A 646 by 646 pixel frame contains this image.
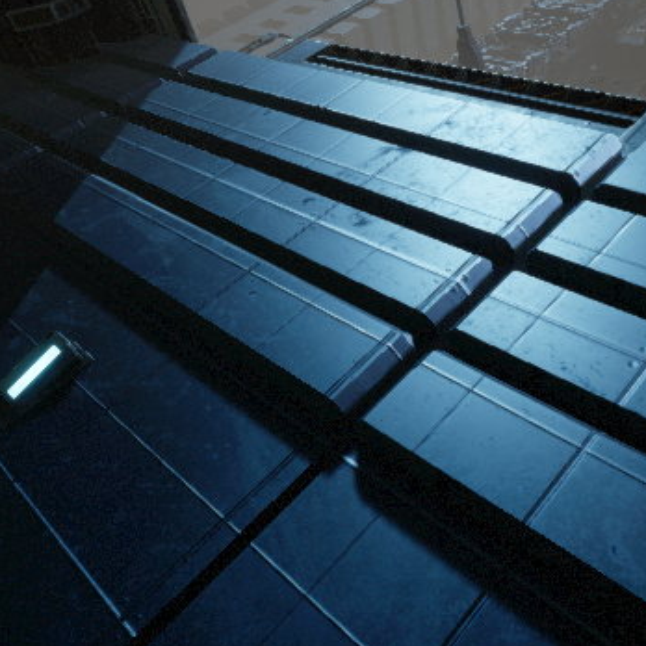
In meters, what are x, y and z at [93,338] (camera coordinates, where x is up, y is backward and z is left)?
(-0.16, -5.22, 1.87)

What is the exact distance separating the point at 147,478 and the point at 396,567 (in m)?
1.81

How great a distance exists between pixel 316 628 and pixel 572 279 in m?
2.84

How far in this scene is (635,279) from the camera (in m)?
3.79

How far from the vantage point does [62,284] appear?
5.95 m

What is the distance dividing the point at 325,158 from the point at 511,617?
14.9 feet

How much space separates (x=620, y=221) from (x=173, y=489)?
12.0 ft

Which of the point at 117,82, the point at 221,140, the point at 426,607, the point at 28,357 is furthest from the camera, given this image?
the point at 117,82

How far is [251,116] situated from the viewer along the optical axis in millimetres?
7088

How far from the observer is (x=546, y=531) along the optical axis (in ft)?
9.00

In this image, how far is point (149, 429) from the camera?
14.1 feet

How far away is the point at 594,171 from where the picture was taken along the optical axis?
489 centimetres

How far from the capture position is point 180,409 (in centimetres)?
436

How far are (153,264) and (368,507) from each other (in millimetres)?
3071

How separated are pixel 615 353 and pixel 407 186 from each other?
8.29 ft

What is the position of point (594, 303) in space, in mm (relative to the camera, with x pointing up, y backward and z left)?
(126, -3739, -1786)

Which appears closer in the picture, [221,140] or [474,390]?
[474,390]

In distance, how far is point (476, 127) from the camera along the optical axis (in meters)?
5.72

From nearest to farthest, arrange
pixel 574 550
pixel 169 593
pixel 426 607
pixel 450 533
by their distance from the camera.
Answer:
pixel 574 550 < pixel 426 607 < pixel 450 533 < pixel 169 593

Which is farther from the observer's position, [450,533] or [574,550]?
[450,533]

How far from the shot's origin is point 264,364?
4.20 metres

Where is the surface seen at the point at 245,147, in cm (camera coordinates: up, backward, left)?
(179, -659, 76)

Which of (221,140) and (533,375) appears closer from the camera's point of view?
(533,375)
